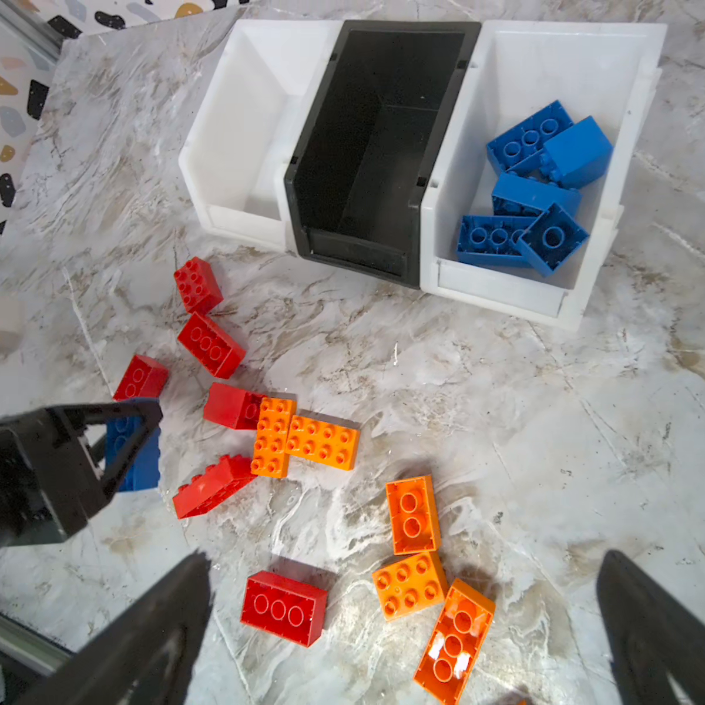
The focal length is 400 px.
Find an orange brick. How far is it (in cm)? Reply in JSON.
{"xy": [410, 583], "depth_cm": 28.3}
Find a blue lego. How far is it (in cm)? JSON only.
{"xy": [575, 155], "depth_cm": 29.2}
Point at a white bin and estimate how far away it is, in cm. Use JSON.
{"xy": [591, 67], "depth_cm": 27.8}
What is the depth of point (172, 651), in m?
0.08
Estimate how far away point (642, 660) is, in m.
0.08
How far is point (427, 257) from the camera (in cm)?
29.4
